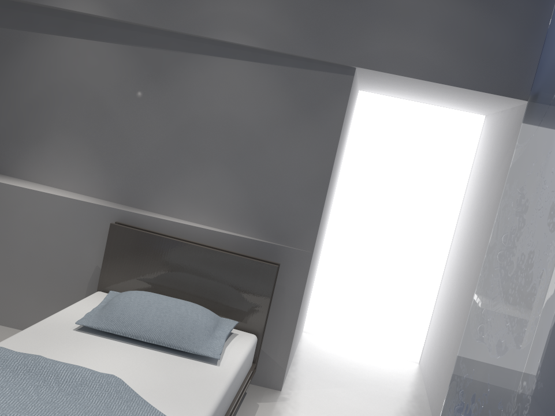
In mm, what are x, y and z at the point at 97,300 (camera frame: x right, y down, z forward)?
(-1008, 518, 2879)

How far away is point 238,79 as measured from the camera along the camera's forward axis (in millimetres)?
3020

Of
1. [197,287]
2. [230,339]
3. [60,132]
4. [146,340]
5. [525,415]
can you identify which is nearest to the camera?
[525,415]

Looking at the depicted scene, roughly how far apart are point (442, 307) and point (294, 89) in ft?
6.43

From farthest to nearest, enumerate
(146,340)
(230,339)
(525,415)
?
(230,339) > (146,340) > (525,415)

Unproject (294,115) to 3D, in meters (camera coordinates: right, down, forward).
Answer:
(0.10, -0.54, 2.99)

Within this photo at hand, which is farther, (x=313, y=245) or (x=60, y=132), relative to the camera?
(x=60, y=132)

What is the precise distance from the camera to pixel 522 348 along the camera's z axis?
6.61 ft

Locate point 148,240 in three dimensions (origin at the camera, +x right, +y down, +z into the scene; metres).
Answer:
(-0.75, 0.19, 2.99)

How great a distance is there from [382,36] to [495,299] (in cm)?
151

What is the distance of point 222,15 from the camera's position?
2937 mm

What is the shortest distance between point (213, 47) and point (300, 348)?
2264 millimetres

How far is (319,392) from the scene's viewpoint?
328 cm

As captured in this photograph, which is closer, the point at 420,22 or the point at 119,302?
the point at 119,302

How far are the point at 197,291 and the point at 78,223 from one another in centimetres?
86

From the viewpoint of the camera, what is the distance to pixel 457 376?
2.84m

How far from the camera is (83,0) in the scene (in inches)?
120

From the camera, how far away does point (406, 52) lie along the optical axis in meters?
2.82

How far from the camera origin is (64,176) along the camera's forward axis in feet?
10.8

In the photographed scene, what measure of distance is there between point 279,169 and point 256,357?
1.10 m

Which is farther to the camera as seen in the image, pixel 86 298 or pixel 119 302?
pixel 86 298

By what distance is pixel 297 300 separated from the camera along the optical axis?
3.10 meters

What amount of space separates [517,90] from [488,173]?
0.69 metres
